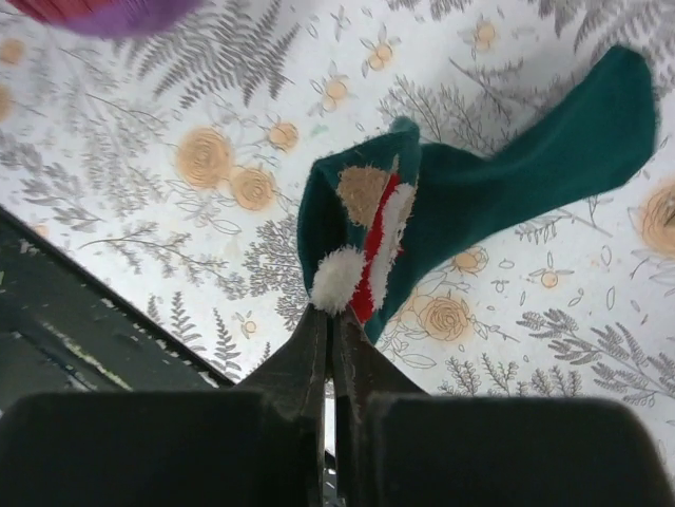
The Euclidean distance from the surface at [589, 417] to the surface at [13, 98] measures 41 centimetres.
The Euclidean distance from the surface at [331, 130] to the surface at [662, 317] measures 22 centimetres.
The Euclidean distance from the surface at [218, 21] to the surface at [300, 91] measures 7 centimetres.
Measured from the camera, the surface at [13, 98] is 33 centimetres away.
